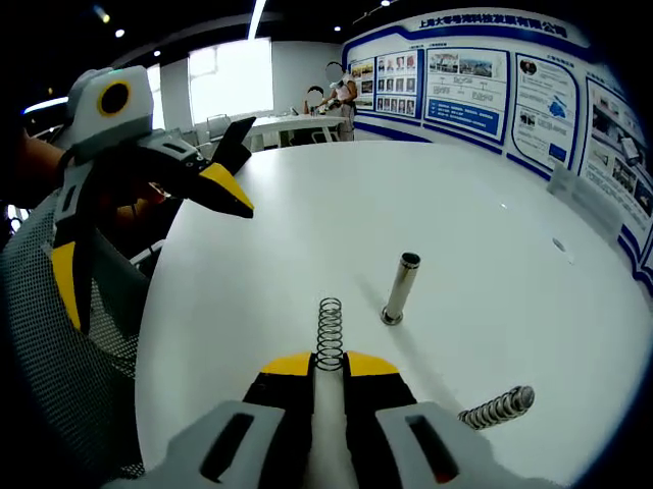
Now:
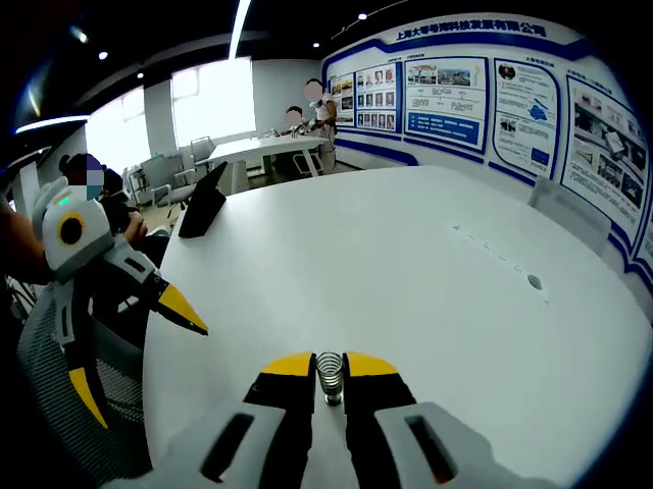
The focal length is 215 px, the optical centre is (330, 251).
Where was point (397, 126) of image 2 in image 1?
[417, 112]
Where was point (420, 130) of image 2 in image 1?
[440, 117]
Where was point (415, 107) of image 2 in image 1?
[436, 94]
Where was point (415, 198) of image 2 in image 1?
[441, 165]
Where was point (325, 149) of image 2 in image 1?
[345, 128]
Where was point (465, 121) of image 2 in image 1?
[485, 111]
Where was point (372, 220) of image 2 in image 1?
[404, 175]
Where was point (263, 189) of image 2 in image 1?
[285, 150]
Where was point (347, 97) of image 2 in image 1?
[367, 81]
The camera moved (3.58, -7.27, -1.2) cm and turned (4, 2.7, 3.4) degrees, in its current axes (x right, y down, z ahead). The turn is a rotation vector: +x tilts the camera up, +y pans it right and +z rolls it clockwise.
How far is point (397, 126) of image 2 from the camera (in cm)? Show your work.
In image 1: (417, 112)
Lens distortion: too large to triangulate
Depth by eye ≈ 247.5 cm
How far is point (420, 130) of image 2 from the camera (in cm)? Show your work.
In image 1: (440, 117)
Lens distortion: too large to triangulate
Depth by eye ≈ 216.2 cm
